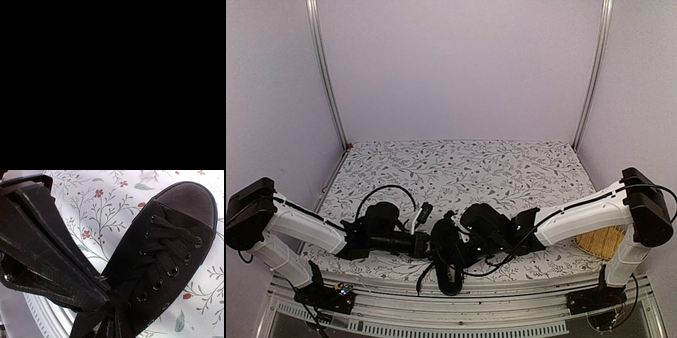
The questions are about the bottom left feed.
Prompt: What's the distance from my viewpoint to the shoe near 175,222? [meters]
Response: 0.095 meters

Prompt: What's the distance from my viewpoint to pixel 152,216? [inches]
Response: 4.3 inches

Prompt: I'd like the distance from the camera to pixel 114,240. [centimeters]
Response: 16.3 centimeters

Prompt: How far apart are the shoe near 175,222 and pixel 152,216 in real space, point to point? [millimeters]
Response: 25 millimeters

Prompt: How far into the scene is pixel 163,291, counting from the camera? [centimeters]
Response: 8.5 centimeters

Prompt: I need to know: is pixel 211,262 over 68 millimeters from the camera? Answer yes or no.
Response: yes

